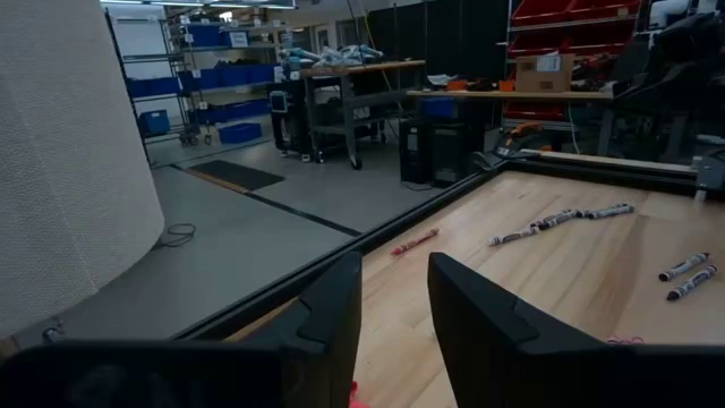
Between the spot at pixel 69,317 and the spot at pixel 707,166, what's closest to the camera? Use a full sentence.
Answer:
When the spot at pixel 69,317 and the spot at pixel 707,166 are compared by distance to the camera, the closer is the spot at pixel 707,166.
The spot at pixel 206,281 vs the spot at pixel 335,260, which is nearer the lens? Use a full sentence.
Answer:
Comparing the spot at pixel 206,281 with the spot at pixel 335,260, the nearer to the camera is the spot at pixel 335,260.
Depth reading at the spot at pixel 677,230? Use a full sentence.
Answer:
From the viewpoint of this photo, the spot at pixel 677,230 is 48 cm away.
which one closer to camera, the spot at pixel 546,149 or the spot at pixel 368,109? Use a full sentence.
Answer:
Comparing how far the spot at pixel 546,149 and the spot at pixel 368,109 are from the camera, the nearer is the spot at pixel 546,149.
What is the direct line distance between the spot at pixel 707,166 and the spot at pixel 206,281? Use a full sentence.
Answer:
The distance separating the spot at pixel 707,166 and the spot at pixel 206,281 is roughly 209 cm.
